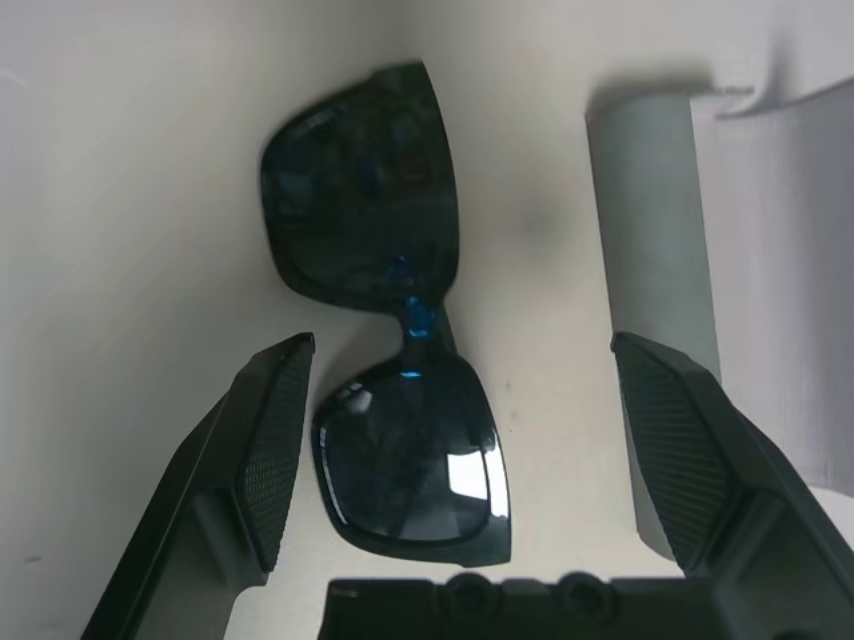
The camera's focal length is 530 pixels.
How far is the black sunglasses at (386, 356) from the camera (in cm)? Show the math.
Physical size: about 14.5 cm
Opposite edges: (340, 91), (423, 561)
Apparent size = sqrt((423 - 340)^2 + (561 - 91)^2) = 477 px
Depth = focal length * physical size / apparent size = 530 * 14.5 / 477 = 16.1 cm
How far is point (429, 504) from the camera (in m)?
0.158
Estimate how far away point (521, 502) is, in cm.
18.3
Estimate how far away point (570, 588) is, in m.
0.059
